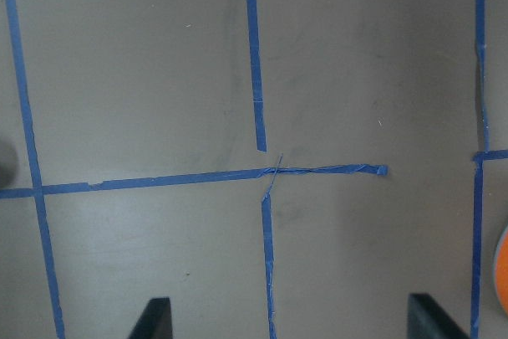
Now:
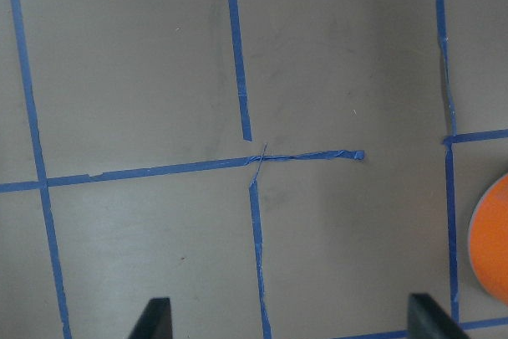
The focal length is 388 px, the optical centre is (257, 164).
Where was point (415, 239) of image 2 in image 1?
[437, 261]
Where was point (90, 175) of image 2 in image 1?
[90, 183]
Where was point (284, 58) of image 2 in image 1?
[305, 62]
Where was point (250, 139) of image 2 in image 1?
[264, 149]
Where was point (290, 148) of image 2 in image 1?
[307, 161]
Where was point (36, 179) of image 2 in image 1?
[30, 186]
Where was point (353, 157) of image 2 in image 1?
[375, 172]
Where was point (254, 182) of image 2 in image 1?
[267, 196]
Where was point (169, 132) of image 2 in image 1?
[176, 140]
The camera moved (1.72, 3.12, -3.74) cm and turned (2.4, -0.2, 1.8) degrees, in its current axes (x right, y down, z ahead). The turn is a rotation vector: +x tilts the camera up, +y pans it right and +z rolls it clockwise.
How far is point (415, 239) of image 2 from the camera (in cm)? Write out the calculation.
Match in image 1: (437, 261)
Lens distortion: small
With the camera's turn undone = (437, 261) rotated by (-2.4, 0.2, -1.8) degrees = (444, 273)
Disparity in y = 273 - 239 = 34 px
Pixels from centre = 273 - 164 = 109 px
Depth = (focal length * move down - pixels from centre * move ahead) / disparity = (388 * 3.12 - 109 * (-3.74)) / 34 = (1210.56 - (-407.66)) / 34 = 1618.22 / 34 = 47.6 cm
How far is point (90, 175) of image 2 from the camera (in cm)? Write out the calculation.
Match in image 1: (90, 183)
Lens distortion: small
With the camera's turn undone = (90, 183) rotated by (-2.4, 0.2, -1.8) degrees = (92, 205)
Disparity in y = 205 - 175 = 30 px
Pixels from centre = 205 - 164 = 41 px
Depth = (focal length * move down - pixels from centre * move ahead) / disparity = (388 * 3.12 - 41 * (-3.74)) / 30 = (1210.56 - (-153.34)) / 30 = 1363.9 / 30 = 45.5 cm
